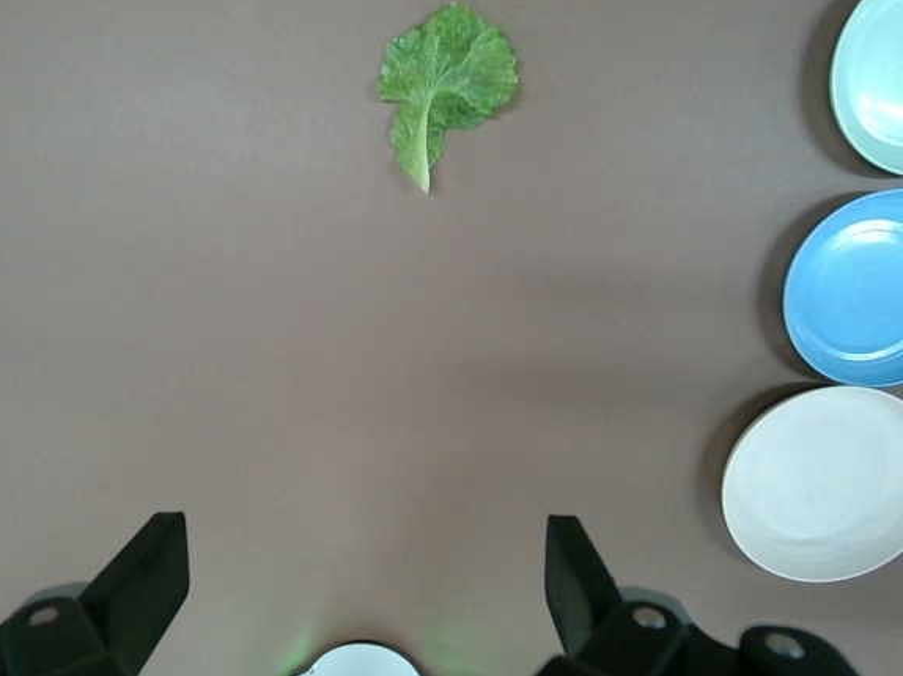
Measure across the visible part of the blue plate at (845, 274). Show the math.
Real size: about 18.1 cm
Opposite edges: (843, 206), (843, 382)
Size in pixels = 382 - 206 = 176 px
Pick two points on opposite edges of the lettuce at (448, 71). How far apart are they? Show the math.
Real size: about 13.9 cm
Opposite edges: (390, 137), (490, 25)
Size in pixels = sqrt((490 - 390)^2 + (137 - 25)^2) = 150 px
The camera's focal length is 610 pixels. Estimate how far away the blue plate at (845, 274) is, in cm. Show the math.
Depth = focal length * real size / size in pixels = 610 * 18.1 / 176 = 62.7 cm
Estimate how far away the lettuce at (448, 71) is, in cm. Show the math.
Depth = focal length * real size / size in pixels = 610 * 13.9 / 150 = 56.5 cm
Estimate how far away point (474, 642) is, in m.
0.724
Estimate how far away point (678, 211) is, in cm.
60.9
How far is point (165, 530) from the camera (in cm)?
14.0
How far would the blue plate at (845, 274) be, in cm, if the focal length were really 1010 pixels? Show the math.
Depth = focal length * real size / size in pixels = 1010 * 18.1 / 176 = 103.9 cm
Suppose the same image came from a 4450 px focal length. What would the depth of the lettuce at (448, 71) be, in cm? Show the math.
Depth = focal length * real size / size in pixels = 4450 * 13.9 / 150 = 412.4 cm
